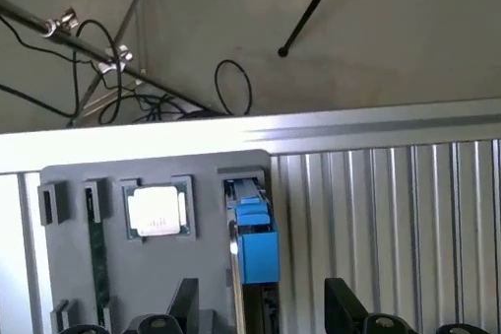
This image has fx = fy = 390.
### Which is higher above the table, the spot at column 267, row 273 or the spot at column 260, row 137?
spot at column 267, row 273

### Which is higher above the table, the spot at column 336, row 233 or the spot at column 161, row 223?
spot at column 161, row 223

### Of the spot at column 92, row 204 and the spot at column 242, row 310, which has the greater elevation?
spot at column 242, row 310

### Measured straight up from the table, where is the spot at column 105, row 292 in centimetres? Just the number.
1.7

